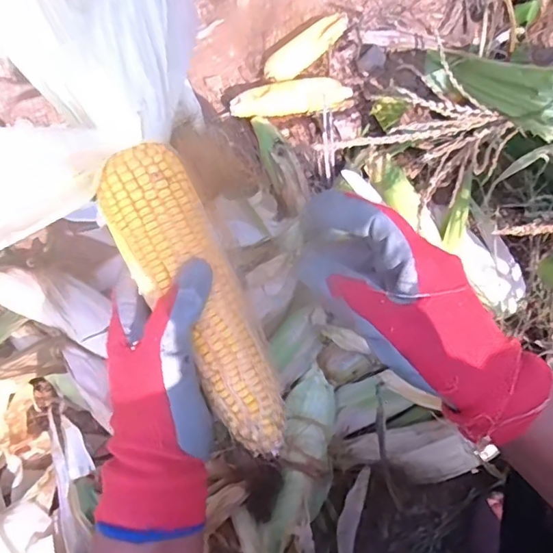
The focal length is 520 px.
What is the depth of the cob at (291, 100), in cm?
88.7
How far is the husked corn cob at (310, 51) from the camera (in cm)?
94.2
